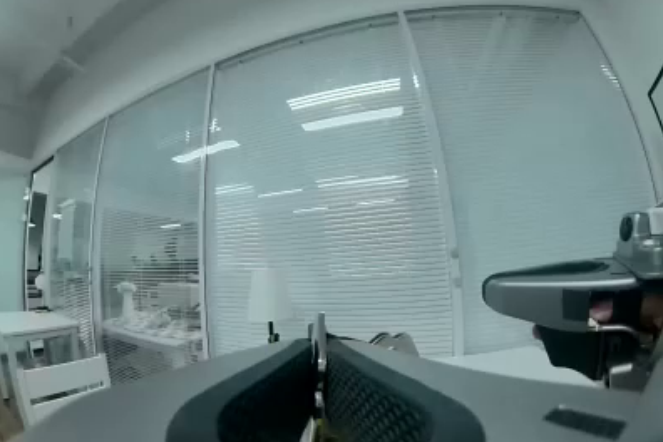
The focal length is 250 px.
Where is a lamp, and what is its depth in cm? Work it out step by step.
Location: (268, 305)
Endpoints: (248, 305), (292, 305)
Size in the image = 292 - 248 = 44 px
Real size ≈ 14.7 cm
Distance = focal length * real size / size in the image = 250 * 14.7 / 44 = 83.5 cm
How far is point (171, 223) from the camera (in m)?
1.273
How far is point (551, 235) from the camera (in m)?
0.771
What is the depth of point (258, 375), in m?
0.079
